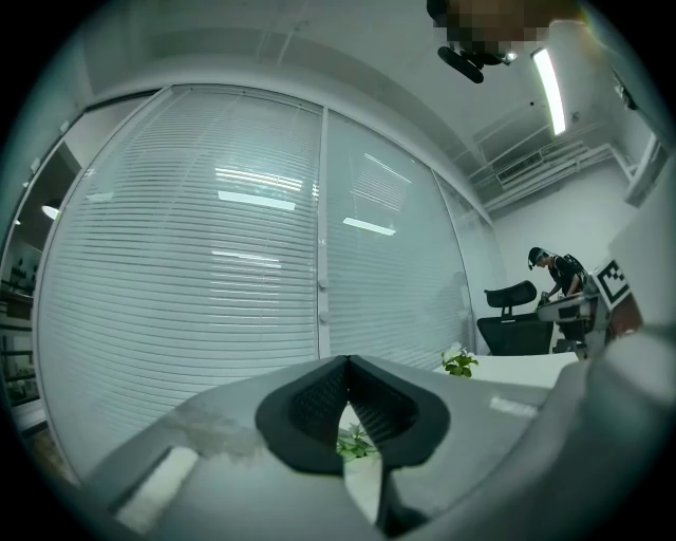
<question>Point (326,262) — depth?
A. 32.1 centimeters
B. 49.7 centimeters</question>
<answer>B. 49.7 centimeters</answer>
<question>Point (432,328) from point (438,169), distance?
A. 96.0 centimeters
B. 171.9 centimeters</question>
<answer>B. 171.9 centimeters</answer>
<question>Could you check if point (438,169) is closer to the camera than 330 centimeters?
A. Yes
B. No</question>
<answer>A. Yes</answer>
